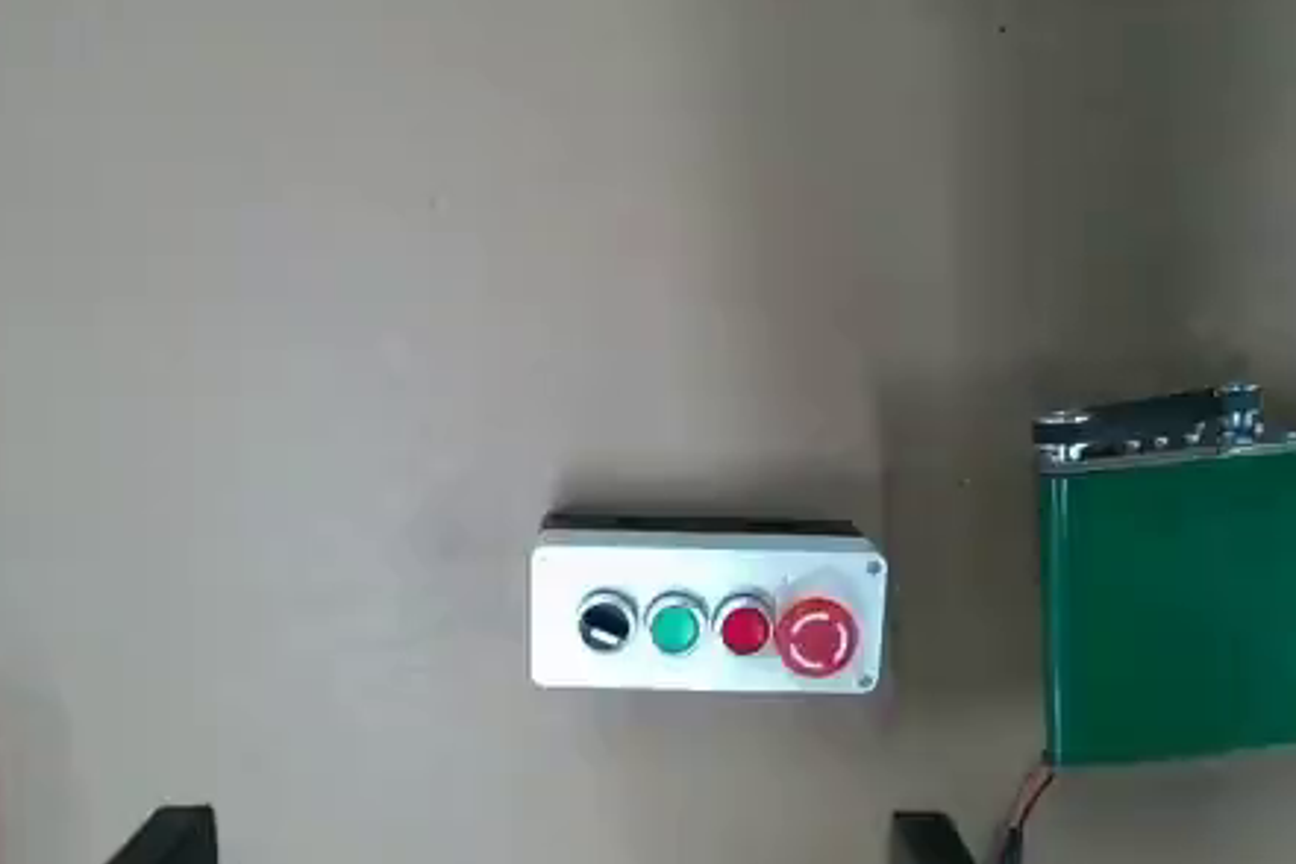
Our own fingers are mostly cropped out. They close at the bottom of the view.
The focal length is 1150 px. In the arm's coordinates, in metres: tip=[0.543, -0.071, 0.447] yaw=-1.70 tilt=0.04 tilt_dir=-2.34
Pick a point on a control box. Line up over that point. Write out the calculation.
Control box: pixel (648, 603)
Where the gripper would land: (590, 426)
Error right in the image ≈ 0.027 m
Error up in the image ≈ -0.077 m
Image right, in the arm's axes = (cos(yaw), sin(yaw)) = (cos(-1.70), sin(-1.70)) = (-0.129, -0.992)
Image up, in the arm's axes = (-sin(yaw), cos(yaw)) = (0.992, -0.129)
Move = error right × image right + error up × image up = 0.027 × (-0.129, -0.992) + (-0.077) × (0.992, -0.129) = (-0.080, -0.017) m
Target = tip + move = (0.543, -0.071) + (-0.080, -0.017) = (0.463, -0.088) m
Distance to move = √((-0.080)² + (-0.017)²) = 0.082 m
Lined up to begin with (within 0.02 m)? 0.082 ≥ 0.02, so no
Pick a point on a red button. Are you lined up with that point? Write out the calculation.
Red button: pixel (815, 636)
Where the gripper would land: (590, 426)
Error right in the image ≈ 0.104 m
Error up in the image ≈ -0.088 m
Image right, in the arm's axes = (cos(yaw), sin(yaw)) = (cos(-1.70), sin(-1.70)) = (-0.129, -0.992)
Image up, in the arm's axes = (-sin(yaw), cos(yaw)) = (0.992, -0.129)
Move = error right × image right + error up × image up = 0.104 × (-0.129, -0.992) + (-0.088) × (0.992, -0.129) = (-0.101, -0.092) m
Target = tip + move = (0.543, -0.071) + (-0.101, -0.092) = (0.442, -0.163) m
Distance to move = √((-0.101)² + (-0.092)²) = 0.137 m
Lined up (within 0.02 m)? 0.137 ≥ 0.02, so no
